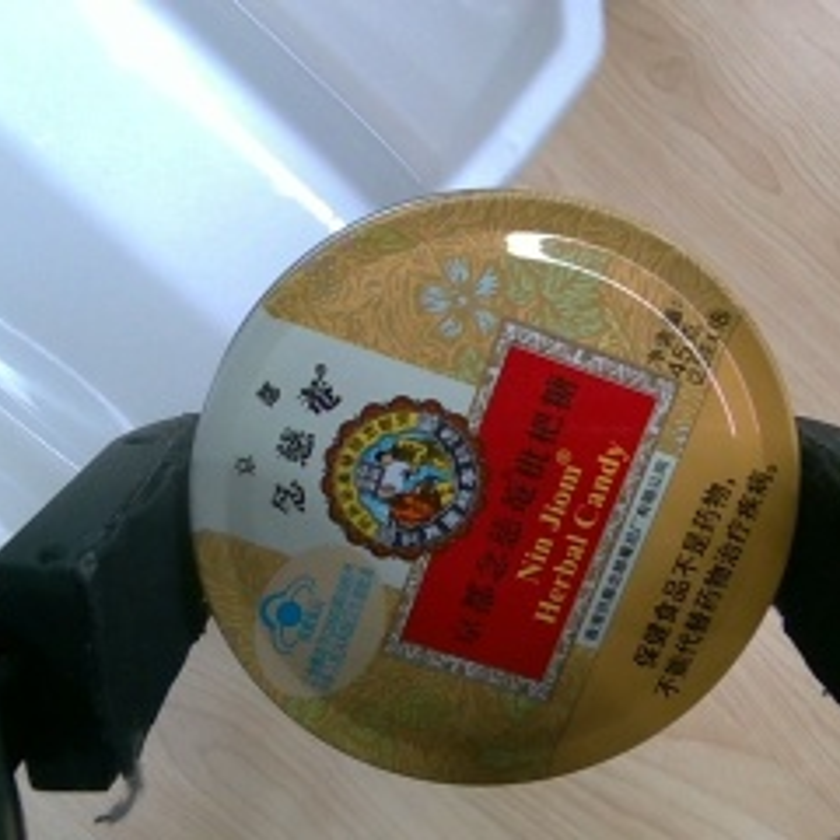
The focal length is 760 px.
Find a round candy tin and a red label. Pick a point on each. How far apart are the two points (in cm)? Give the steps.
Round candy tin: pixel (498, 453), depth: about 7.5 cm
Red label: pixel (565, 421), depth: about 7.4 cm
Gap across the image: about 0.7 cm
Depth gap = 7.5 - 7.4 = 0.1 cm
Distance = sqrt(gap across the image^2 + depth gap^2) = sqrt(0.7^2 + 0.1^2) = 0.7 cm
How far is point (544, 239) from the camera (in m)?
0.071
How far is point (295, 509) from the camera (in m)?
0.076
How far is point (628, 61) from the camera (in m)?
0.262
